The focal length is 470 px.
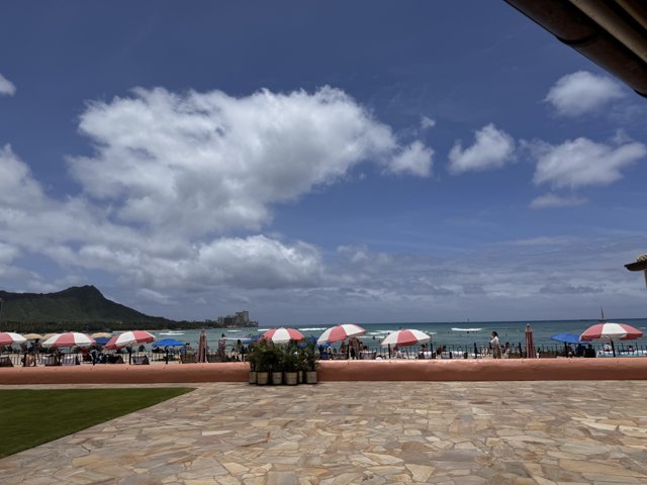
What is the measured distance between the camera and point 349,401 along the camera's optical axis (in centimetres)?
1161

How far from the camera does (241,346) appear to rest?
27938 mm

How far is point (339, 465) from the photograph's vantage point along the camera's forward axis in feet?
21.4

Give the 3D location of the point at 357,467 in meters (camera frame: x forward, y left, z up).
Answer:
(6.41, -0.46, -3.07)

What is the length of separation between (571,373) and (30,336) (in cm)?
4112

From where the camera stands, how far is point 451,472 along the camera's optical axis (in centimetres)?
609

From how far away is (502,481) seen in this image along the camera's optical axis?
5.69 metres

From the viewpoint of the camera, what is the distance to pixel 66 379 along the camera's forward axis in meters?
16.6

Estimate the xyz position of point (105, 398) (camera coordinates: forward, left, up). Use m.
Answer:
(13.04, 6.06, -4.34)

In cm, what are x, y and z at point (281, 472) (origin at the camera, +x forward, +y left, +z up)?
(624, 56, -306)

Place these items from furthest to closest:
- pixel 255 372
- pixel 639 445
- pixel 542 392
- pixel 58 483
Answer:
pixel 255 372 → pixel 542 392 → pixel 639 445 → pixel 58 483

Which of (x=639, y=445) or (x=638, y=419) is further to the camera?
(x=638, y=419)

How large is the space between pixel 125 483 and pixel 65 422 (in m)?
4.84

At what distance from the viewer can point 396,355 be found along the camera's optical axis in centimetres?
2569

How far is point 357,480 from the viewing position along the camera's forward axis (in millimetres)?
5875

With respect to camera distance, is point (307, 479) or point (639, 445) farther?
point (639, 445)

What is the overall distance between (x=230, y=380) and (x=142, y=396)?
339cm

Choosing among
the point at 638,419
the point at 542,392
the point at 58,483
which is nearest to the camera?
the point at 58,483

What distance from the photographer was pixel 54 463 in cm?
682

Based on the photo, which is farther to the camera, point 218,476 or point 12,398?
point 12,398

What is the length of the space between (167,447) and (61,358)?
75.0ft

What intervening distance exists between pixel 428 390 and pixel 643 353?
3123cm

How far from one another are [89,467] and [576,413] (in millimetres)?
8977
